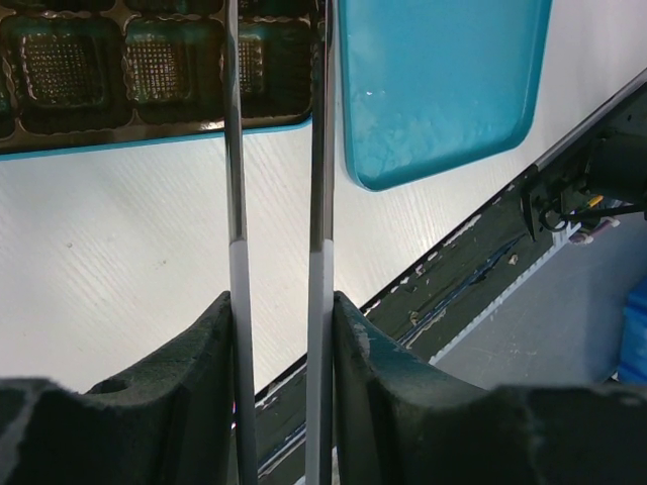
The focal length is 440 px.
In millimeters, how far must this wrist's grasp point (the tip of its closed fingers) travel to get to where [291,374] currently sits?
224

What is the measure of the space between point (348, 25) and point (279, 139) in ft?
0.26

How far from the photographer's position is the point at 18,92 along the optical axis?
0.15 m

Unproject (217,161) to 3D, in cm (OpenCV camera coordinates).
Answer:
(-6.3, -4.8, 25.3)

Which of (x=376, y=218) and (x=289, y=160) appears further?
(x=376, y=218)

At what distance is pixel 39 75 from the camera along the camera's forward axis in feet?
0.52

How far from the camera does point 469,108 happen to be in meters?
0.34

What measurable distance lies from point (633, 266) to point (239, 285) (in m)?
0.68

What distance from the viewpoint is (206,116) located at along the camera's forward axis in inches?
7.52

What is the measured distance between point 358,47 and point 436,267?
208 mm

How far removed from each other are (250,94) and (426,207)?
206 millimetres

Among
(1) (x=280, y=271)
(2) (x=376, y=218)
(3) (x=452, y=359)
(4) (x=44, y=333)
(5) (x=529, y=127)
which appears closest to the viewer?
(4) (x=44, y=333)

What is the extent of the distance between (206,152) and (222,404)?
0.18 meters

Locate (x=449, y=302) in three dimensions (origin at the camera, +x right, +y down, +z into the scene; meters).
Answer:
(0.120, 0.058, 0.431)

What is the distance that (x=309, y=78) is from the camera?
0.21 metres

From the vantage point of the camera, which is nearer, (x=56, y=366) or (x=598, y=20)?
(x=56, y=366)

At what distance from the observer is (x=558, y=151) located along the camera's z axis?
1.437 feet

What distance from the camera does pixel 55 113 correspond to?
162mm

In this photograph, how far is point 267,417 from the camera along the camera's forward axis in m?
0.36

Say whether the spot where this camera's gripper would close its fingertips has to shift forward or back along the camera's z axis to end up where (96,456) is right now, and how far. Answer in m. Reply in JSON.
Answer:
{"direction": "back", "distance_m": 0.107}

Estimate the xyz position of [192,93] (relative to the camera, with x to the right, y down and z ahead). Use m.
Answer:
(-0.059, -0.066, 0.190)

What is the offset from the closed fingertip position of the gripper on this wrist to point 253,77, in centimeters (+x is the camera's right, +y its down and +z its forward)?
(-1.9, -9.5, 5.1)

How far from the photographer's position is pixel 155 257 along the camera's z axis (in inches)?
10.00

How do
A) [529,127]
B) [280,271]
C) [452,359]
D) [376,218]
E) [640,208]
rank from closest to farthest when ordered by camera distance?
[280,271]
[376,218]
[529,127]
[640,208]
[452,359]

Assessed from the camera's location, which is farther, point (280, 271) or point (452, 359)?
point (452, 359)

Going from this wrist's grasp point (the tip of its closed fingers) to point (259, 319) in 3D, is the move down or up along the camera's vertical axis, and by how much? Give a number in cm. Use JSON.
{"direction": "down", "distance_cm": 3.7}

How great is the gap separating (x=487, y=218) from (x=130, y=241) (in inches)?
12.39
